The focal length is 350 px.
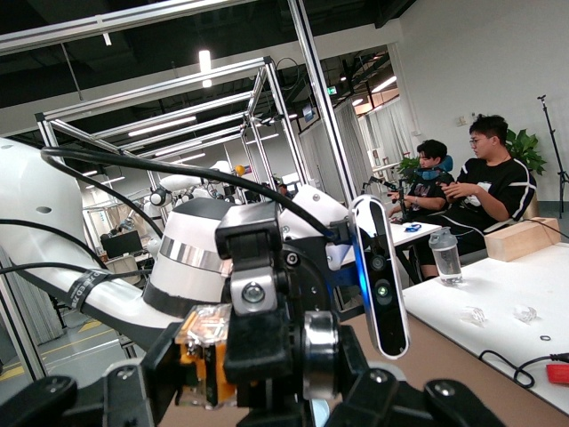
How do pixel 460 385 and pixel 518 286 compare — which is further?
pixel 518 286

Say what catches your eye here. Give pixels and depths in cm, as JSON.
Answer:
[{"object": "switch", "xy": [202, 350], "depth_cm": 15.6}]

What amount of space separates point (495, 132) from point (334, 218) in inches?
95.62

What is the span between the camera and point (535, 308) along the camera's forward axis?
3.077 ft

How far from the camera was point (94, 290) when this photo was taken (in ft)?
1.107

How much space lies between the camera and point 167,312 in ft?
0.961

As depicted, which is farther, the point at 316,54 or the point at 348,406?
the point at 316,54

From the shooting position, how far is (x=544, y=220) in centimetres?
132.1

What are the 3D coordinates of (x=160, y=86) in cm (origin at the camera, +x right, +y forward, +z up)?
(-63.8, 172.8, 64.8)

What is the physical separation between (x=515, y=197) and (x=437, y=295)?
1.388 m

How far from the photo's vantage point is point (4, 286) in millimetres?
1064

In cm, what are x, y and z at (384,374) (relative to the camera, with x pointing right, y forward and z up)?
(3.2, 11.1, -5.2)

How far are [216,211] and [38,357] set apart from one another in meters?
1.104

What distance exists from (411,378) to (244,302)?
0.792 m

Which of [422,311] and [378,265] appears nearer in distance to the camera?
[378,265]

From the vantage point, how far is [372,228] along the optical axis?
25.9cm

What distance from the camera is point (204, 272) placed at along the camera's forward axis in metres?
0.393

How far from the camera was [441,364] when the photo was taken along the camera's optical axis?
2.730ft
